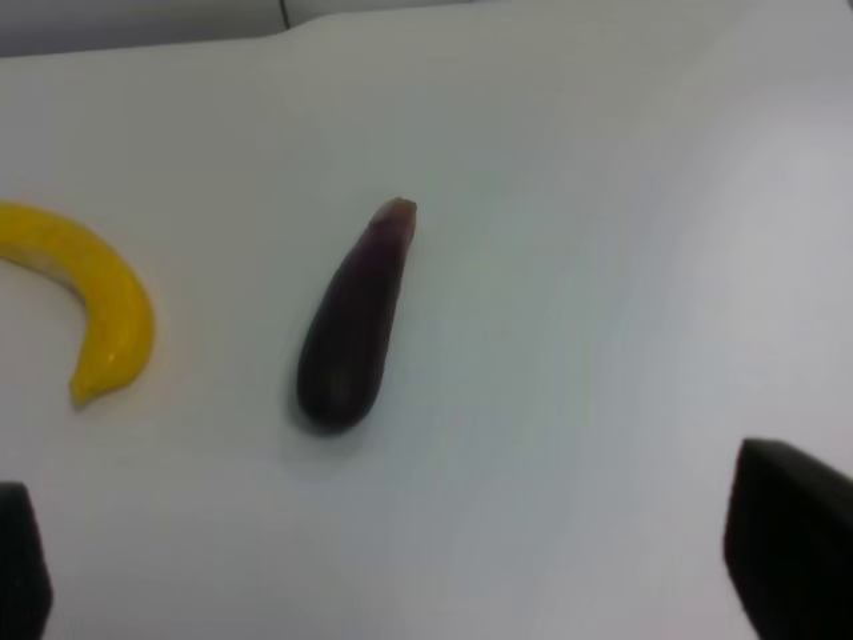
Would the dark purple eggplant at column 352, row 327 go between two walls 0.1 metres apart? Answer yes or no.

Yes.

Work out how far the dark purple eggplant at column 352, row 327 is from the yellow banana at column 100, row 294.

14.5 centimetres.

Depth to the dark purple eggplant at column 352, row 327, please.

41.4 centimetres.

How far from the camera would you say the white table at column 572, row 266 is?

47.6 centimetres.

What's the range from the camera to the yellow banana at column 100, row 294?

44.8 centimetres.

